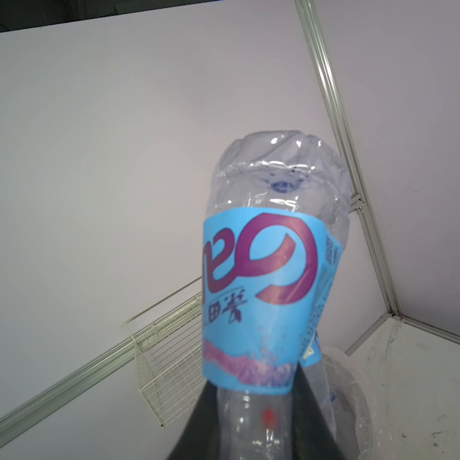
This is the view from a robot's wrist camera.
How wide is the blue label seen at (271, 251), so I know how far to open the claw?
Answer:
3.9 centimetres
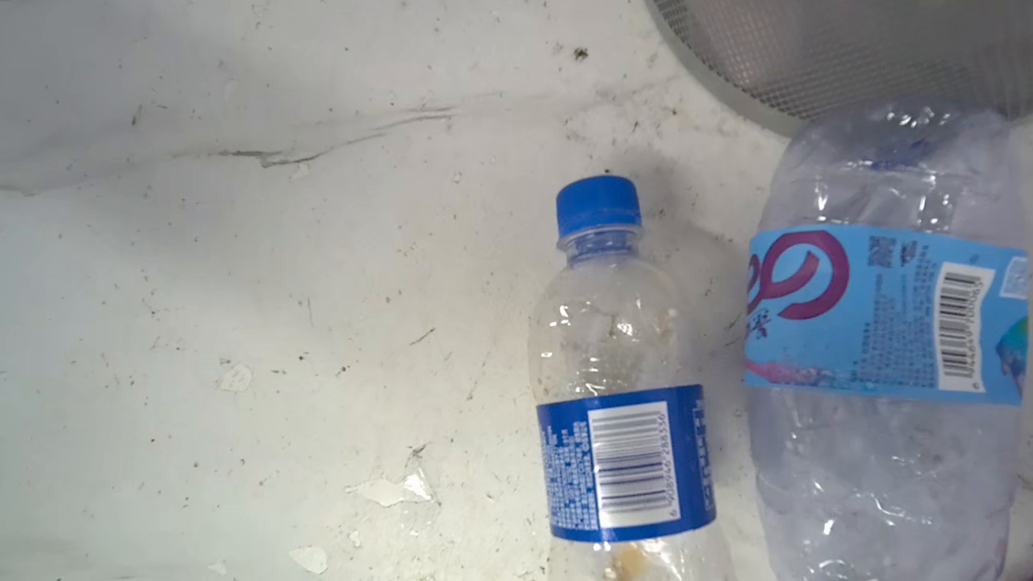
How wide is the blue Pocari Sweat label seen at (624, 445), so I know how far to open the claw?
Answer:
5.2 centimetres
